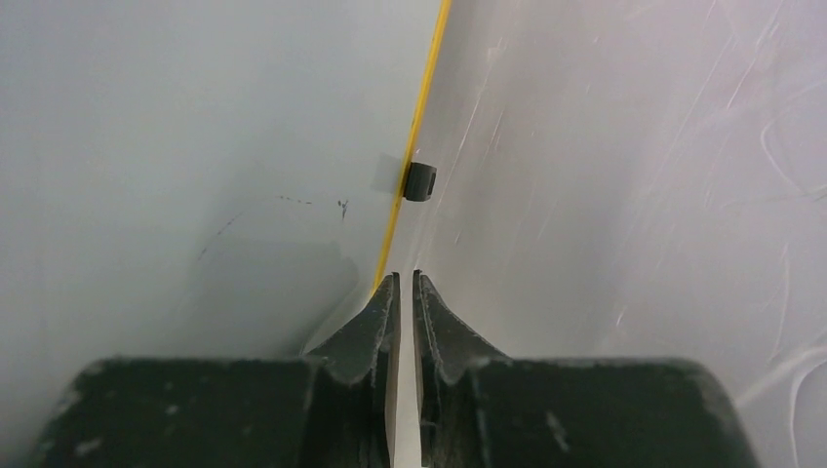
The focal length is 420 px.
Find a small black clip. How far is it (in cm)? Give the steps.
Position in the image: (419, 181)
Edge pixels: (417, 202), (422, 164)
Apparent span = √((422 - 417)² + (202 - 164)²) = 38 px
Physical span ≈ 1.4 cm
Depth = focal length × physical span / apparent span = 420 × 1.4 / 38 = 15.5 cm
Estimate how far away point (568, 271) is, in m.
0.131
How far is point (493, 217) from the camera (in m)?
0.153
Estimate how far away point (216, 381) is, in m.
0.034
